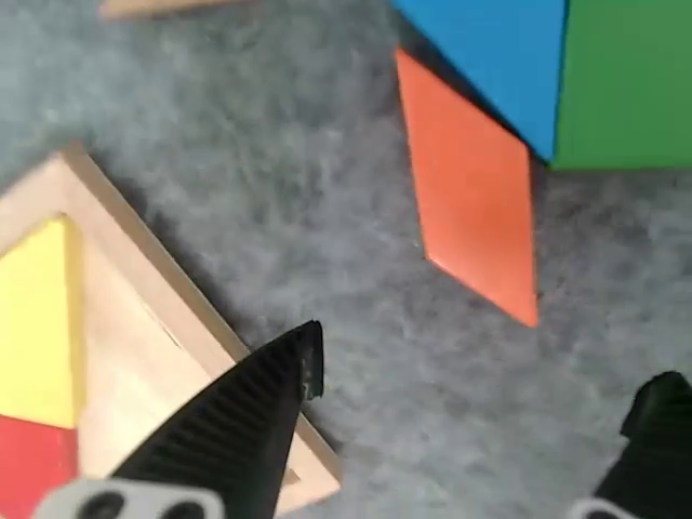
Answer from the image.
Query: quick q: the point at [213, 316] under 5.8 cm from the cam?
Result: No
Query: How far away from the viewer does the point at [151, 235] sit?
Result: ~12.9 cm
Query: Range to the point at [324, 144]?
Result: ~11.8 cm
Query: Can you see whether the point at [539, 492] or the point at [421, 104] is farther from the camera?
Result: The point at [539, 492]
